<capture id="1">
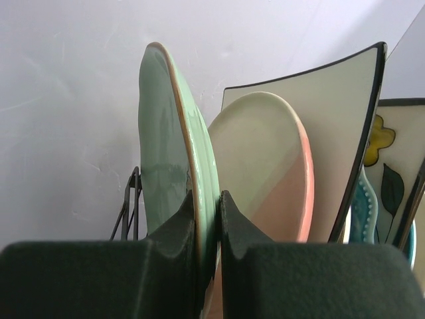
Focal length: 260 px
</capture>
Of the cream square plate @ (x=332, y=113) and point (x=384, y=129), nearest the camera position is the cream square plate @ (x=332, y=113).
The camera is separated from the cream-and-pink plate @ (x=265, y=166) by 18.9 cm.
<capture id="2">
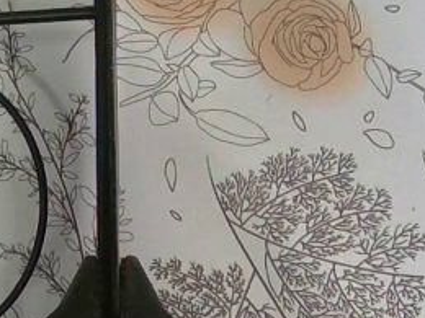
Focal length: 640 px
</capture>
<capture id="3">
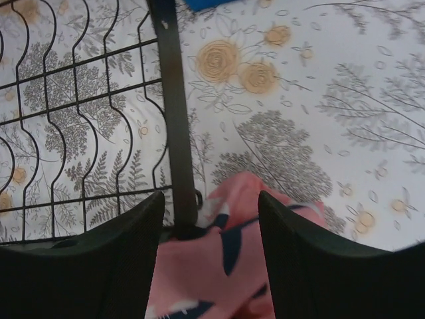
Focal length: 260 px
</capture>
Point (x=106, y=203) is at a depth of 25.5 cm.
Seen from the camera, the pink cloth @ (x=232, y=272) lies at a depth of 14.5 cm.
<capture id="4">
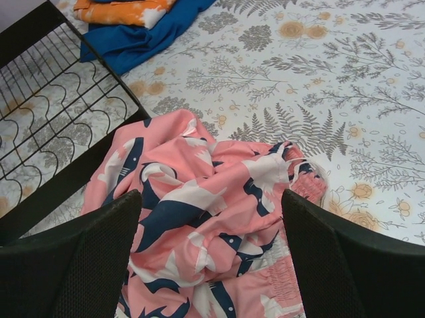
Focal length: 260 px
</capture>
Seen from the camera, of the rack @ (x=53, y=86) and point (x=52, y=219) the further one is the rack @ (x=53, y=86).
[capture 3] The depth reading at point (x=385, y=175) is 19.4 cm.
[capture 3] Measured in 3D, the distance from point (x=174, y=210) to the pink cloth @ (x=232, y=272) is 10.1 cm.
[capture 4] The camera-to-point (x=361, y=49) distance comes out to 38.8 cm.
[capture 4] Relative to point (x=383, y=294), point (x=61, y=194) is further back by 30.0 cm.
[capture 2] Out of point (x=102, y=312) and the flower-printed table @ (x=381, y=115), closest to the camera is point (x=102, y=312).
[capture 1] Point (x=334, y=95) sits 17.1 cm from the camera.
